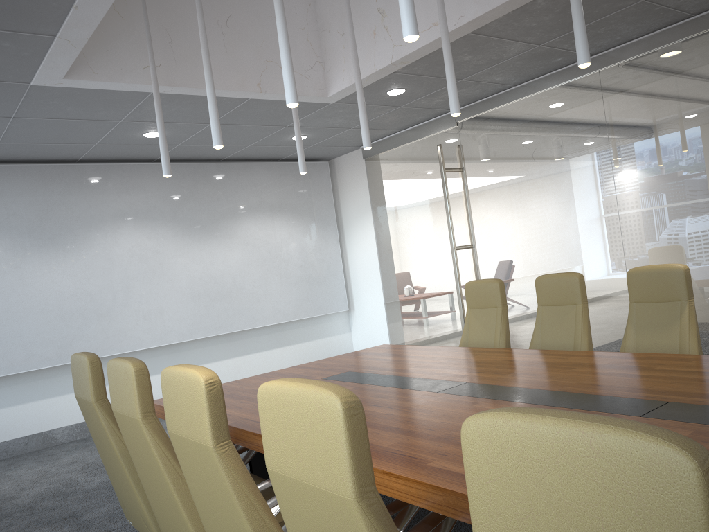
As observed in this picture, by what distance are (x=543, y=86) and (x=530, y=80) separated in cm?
18

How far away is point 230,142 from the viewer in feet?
26.3

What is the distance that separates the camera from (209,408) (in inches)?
82.4

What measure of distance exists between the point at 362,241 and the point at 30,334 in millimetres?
4888

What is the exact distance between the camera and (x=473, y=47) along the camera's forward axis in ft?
18.3

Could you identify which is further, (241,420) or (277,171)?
(277,171)

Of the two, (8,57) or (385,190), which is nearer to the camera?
(8,57)

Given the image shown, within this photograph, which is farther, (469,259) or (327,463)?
(469,259)

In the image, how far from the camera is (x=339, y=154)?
9896 millimetres

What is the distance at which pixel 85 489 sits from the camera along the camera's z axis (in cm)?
560

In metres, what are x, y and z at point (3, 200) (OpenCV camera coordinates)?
(-4.15, -0.77, 7.24)

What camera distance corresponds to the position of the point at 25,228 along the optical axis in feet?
24.2

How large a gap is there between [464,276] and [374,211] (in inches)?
80.0

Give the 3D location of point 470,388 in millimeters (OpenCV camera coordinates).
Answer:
(672, 708, 3557)

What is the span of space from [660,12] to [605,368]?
3.50 metres

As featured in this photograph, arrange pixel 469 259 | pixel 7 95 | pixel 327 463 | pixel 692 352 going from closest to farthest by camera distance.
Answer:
1. pixel 327 463
2. pixel 692 352
3. pixel 7 95
4. pixel 469 259

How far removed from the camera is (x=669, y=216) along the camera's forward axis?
595 centimetres

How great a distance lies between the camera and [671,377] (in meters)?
3.16

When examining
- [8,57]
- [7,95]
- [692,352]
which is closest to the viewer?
[692,352]

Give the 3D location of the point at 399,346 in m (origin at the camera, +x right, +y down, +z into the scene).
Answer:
(0.42, 0.74, 5.64)

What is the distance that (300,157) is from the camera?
5.83 m

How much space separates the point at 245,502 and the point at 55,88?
4366 millimetres

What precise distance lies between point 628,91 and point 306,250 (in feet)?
17.1
